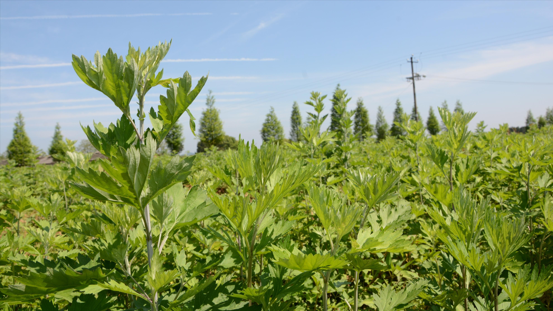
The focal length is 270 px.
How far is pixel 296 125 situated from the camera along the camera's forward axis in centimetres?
5959

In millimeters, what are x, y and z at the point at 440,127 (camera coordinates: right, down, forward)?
(35493, -5991, 59406)

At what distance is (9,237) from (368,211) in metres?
2.80

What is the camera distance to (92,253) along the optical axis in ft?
5.49

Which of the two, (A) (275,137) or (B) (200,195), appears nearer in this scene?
(B) (200,195)

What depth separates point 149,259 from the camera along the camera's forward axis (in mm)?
1273

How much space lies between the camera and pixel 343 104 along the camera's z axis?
556cm

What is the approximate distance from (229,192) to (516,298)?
525cm

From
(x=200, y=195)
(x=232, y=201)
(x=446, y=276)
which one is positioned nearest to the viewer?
(x=232, y=201)

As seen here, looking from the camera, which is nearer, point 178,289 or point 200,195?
point 200,195

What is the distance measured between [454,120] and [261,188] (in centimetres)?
224

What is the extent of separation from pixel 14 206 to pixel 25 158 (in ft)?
70.7

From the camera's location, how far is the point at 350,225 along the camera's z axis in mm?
1278

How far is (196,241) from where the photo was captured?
3.06m

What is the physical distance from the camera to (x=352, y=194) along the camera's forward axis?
2.94 meters

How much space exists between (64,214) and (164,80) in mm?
2197

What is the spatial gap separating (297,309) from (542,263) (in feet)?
7.37

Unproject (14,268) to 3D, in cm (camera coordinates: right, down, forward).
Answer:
(-218, 94, 229)

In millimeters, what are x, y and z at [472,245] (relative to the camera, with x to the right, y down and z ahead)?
(963, 445, 1353)

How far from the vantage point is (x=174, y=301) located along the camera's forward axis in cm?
110

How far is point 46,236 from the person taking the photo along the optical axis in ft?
8.27

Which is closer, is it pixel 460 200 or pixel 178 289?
pixel 460 200

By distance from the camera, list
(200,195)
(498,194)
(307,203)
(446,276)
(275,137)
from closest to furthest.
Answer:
(200,195)
(446,276)
(498,194)
(307,203)
(275,137)
